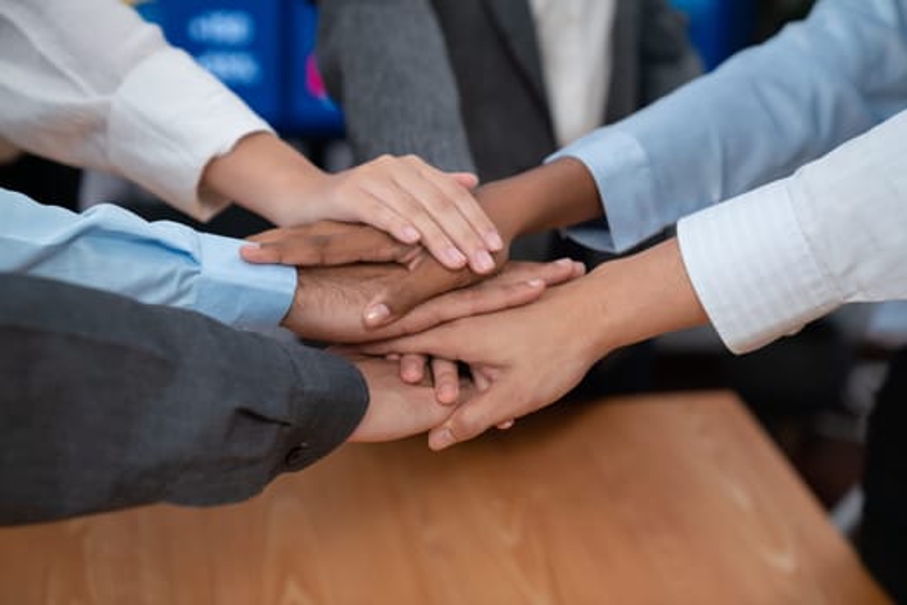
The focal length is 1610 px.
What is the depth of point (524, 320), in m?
1.172
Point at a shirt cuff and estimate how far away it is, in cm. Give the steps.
Location: (755, 268)
Edge pixels: (719, 204), (790, 332)
Size in pixels = sqrt((790 - 719)**2 + (332 - 204)**2) = 146 px
True size ~ 10.0 cm
Distance from the camera = focal length * true size / size in pixels = 1610 * 10.0 / 146 = 110.3 cm
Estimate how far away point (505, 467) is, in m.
1.306
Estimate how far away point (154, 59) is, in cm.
129.2
